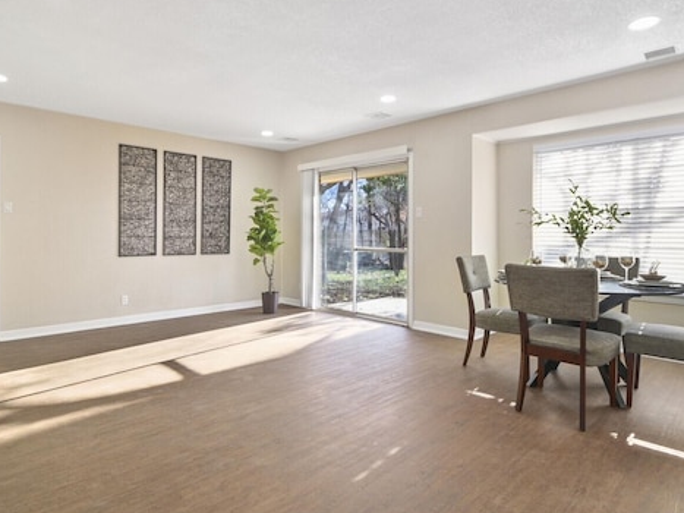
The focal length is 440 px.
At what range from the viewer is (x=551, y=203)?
5.02 meters

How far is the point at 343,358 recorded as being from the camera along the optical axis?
13.7ft

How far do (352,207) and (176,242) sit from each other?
101 inches

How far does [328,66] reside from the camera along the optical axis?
11.9ft

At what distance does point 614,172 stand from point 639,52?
151 cm

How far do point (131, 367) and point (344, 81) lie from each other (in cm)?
318

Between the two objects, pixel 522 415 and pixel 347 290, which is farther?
pixel 347 290

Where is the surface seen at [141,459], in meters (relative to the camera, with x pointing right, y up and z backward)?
(-1.05, -1.06, -2.31)

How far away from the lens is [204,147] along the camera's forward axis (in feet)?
20.8

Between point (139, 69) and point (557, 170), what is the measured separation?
4390mm

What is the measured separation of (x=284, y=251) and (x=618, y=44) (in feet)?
17.5

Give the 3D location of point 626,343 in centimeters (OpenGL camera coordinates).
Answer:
(189, -58, -298)

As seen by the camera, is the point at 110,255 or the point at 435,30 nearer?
the point at 435,30

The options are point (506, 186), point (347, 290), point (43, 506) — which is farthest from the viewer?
point (347, 290)

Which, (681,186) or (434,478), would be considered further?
(681,186)

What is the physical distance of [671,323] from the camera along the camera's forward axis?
418 centimetres

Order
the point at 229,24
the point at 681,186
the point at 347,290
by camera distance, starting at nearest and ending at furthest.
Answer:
the point at 229,24 → the point at 681,186 → the point at 347,290

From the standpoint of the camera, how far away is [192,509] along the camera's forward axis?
1901 mm

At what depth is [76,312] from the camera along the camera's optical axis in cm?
525

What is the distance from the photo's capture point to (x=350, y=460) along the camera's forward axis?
2.32 m

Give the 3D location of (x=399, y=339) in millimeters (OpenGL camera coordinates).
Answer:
(634, -918, -4947)

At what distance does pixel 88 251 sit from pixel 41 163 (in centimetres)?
112

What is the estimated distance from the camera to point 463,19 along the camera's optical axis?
9.27 feet
